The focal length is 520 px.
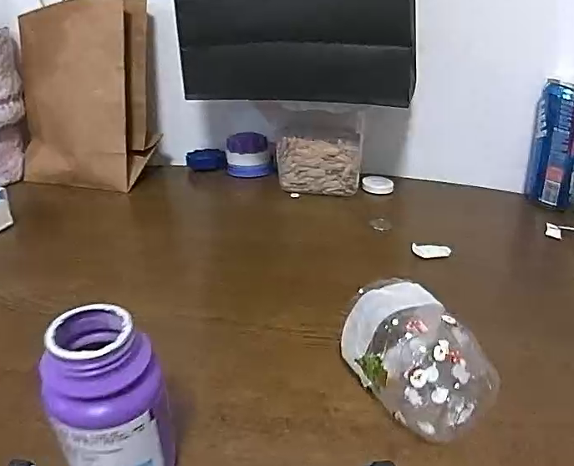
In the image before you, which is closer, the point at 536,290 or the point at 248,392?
the point at 248,392

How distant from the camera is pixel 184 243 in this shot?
1.658 feet

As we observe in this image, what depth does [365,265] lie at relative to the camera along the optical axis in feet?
1.540

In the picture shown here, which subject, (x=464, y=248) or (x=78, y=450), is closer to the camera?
(x=78, y=450)

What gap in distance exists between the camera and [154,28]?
64.1 centimetres

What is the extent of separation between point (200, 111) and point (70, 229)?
0.834 feet

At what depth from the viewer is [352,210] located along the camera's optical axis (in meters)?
0.582

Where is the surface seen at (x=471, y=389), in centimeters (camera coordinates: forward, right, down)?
(26.3, 10.5, 8.2)

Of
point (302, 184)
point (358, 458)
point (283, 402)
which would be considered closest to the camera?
point (358, 458)

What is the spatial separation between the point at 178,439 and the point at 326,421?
0.298 ft

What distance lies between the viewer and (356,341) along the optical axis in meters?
0.312

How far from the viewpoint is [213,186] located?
0.648m

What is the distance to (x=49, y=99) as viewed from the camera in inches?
25.37

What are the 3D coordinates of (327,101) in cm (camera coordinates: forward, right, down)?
(52.9, 4.5, -13.9)

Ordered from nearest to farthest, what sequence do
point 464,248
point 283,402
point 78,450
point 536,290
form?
point 78,450 → point 283,402 → point 536,290 → point 464,248

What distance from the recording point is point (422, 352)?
0.272m

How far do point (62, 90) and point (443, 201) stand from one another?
51.2cm

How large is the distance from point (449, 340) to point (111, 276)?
12.12 inches

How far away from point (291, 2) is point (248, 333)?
1.104ft

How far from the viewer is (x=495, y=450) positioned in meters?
0.276

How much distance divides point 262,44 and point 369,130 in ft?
0.694

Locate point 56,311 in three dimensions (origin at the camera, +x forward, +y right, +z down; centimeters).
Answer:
(39.9, -19.4, 6.2)

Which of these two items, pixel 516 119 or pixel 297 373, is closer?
pixel 297 373
